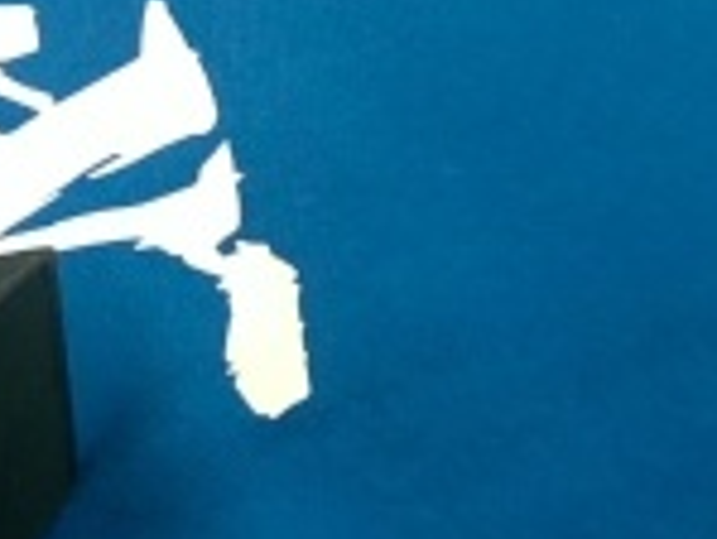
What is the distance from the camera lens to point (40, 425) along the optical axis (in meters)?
0.084

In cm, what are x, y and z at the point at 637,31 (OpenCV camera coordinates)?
(3.1, -2.6, 11.2)

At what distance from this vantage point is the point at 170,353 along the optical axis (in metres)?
0.102

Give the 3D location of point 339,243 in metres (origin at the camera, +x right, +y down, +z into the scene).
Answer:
(-0.002, -0.003, 0.105)

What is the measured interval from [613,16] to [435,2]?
0.020 meters

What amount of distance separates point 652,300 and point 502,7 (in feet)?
0.127

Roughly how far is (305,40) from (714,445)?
61 mm

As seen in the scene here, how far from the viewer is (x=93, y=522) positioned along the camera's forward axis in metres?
0.097

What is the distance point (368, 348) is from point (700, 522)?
0.110ft

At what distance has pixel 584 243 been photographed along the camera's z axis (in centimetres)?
10.1

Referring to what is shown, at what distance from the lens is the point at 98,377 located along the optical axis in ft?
0.335

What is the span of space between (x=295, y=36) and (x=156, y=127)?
18mm

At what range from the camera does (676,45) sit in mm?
110

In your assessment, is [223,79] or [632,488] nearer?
[632,488]

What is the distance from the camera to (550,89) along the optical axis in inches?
4.33

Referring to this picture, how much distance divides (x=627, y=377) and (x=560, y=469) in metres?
0.011

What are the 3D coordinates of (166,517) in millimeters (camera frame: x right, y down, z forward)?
(-17, 22, 96)

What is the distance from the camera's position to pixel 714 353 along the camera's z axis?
9.5cm

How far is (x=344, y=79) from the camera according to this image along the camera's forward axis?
4.45 inches

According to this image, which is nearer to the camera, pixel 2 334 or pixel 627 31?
pixel 2 334

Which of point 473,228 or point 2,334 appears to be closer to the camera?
point 2,334
